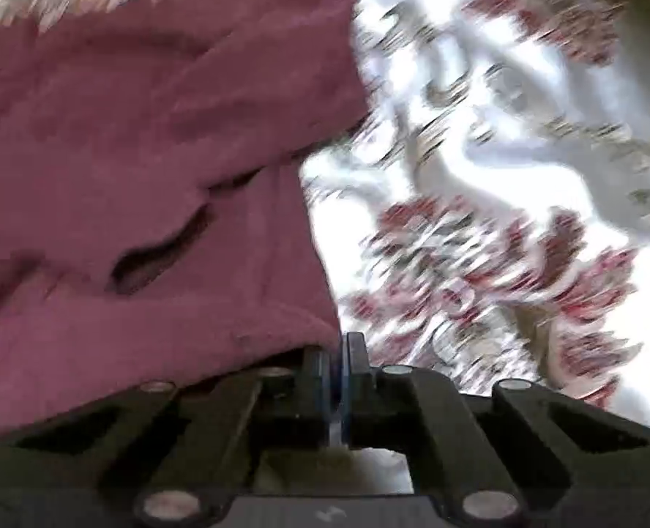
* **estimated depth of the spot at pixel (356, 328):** 265 mm
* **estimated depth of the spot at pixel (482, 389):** 230 mm
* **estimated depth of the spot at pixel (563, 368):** 217 mm
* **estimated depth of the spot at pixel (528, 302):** 245 mm
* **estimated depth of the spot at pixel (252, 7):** 405 mm
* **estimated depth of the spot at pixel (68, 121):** 378 mm
